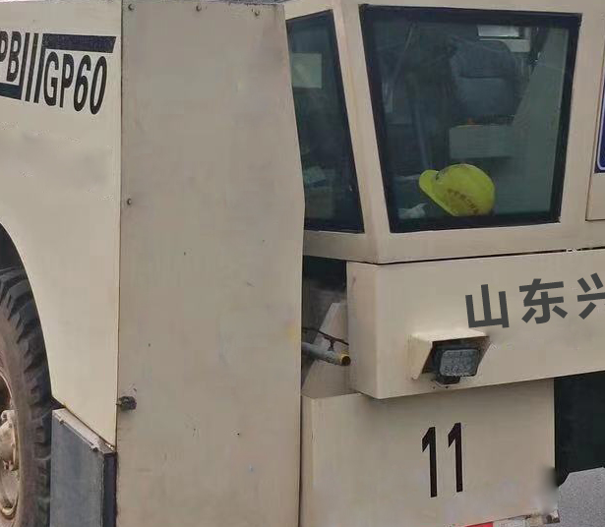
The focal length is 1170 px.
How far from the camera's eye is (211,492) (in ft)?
12.3

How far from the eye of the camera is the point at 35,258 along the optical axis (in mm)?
4188

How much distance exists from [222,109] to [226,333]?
0.71 metres

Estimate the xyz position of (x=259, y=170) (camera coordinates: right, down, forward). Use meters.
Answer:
(-0.14, -0.30, 3.73)

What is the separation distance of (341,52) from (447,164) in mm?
587

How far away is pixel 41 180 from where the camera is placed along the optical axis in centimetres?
408

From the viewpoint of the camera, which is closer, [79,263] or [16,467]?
[79,263]

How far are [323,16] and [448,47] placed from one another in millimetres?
480

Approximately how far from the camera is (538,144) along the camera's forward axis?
4.26 meters

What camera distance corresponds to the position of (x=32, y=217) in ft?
13.7

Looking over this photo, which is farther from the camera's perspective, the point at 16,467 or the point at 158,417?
the point at 16,467

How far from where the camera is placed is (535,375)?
13.7 ft

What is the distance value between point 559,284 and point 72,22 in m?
1.95

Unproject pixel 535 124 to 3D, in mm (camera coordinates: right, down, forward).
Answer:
(861, -514, 4254)

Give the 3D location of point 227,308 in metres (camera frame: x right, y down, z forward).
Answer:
(-0.24, 0.14, 3.73)

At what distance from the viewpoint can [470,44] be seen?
4066mm

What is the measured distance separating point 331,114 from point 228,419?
1.08 metres

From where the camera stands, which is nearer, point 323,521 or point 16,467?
point 323,521

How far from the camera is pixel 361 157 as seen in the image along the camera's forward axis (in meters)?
3.89

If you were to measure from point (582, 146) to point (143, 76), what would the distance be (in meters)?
1.72

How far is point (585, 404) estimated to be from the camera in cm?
464
